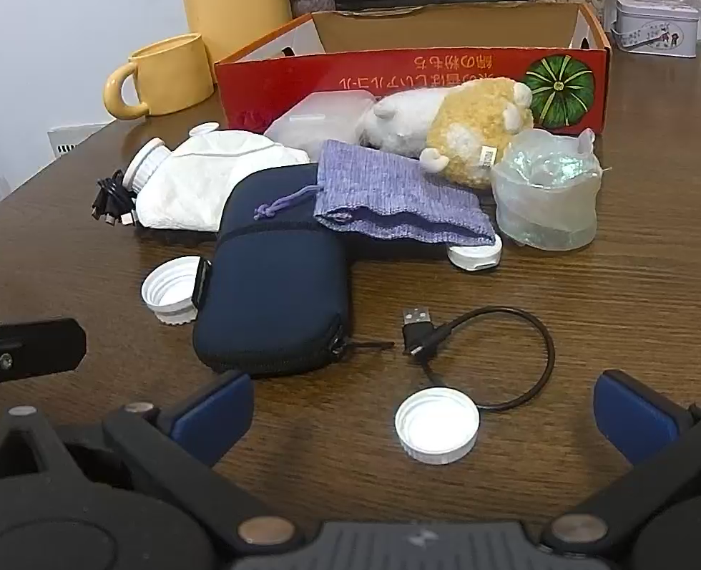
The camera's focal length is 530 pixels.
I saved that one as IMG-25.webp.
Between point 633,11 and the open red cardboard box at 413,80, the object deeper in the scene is point 633,11.
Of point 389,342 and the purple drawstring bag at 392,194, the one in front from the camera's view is point 389,342.
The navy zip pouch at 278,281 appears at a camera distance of twenty-four centimetres.
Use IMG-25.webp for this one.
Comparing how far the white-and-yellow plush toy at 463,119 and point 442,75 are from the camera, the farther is point 442,75.
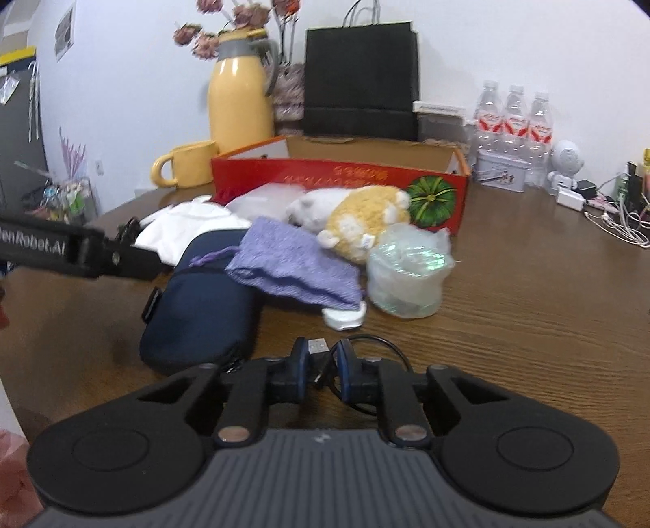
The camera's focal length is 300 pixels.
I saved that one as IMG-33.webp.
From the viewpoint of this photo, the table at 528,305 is twenty-one centimetres away.
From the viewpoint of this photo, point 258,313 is twenty centimetres away.
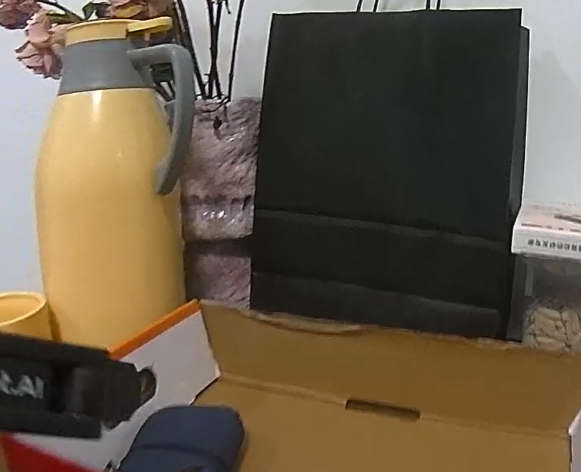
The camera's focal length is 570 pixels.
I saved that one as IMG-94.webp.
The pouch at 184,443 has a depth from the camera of thirty-three centimetres.
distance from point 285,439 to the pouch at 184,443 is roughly nine centimetres
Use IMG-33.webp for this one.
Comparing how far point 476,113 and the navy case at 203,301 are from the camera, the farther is point 476,113.
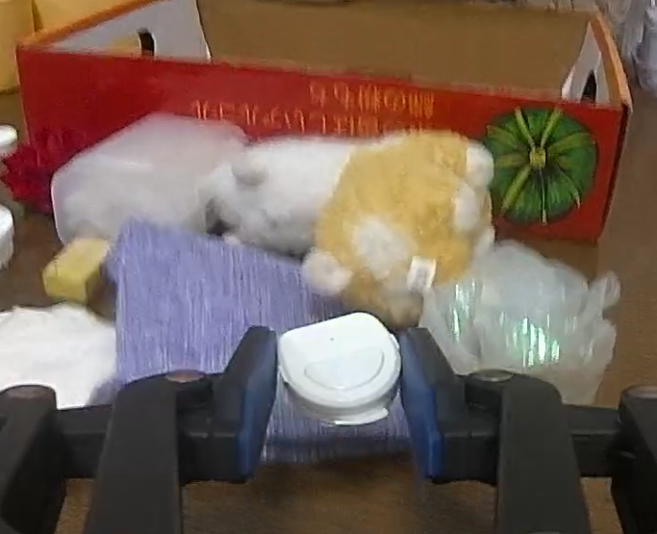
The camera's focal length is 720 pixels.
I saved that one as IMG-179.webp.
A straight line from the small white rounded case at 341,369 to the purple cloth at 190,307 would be eleven centimetres long.
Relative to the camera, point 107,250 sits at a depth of twenty-nine centimetres.
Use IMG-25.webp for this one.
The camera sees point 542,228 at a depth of twenty-five centimetres.
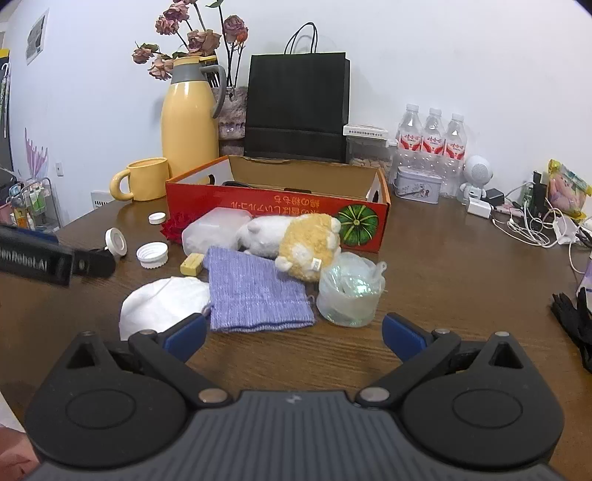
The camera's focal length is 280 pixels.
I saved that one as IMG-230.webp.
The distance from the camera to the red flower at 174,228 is thirty-five centimetres.
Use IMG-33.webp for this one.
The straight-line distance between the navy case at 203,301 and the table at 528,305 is twenty-five centimetres.
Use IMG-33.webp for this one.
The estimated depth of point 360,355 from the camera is eighteen centimetres.
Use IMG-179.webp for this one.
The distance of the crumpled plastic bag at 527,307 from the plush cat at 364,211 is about seven centimetres.
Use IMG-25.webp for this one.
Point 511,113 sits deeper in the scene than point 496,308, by four centimetres.
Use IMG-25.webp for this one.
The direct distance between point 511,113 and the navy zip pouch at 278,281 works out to sixteen centimetres.
